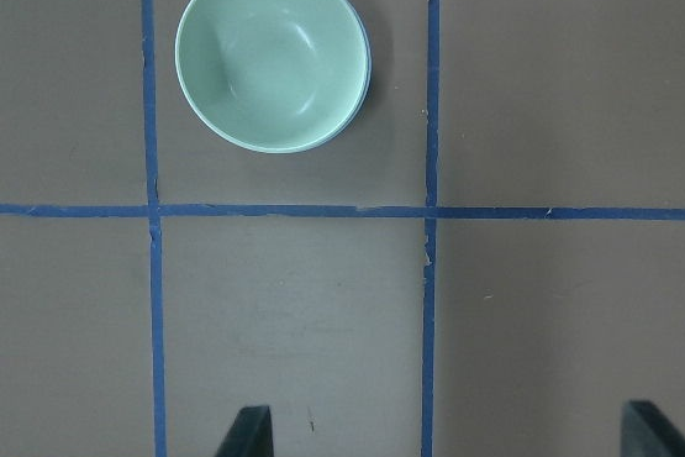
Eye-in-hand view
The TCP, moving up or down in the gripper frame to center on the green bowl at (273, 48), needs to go 15.4cm up.
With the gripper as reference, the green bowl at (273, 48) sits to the left.
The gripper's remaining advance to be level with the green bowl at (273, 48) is 32.5cm.
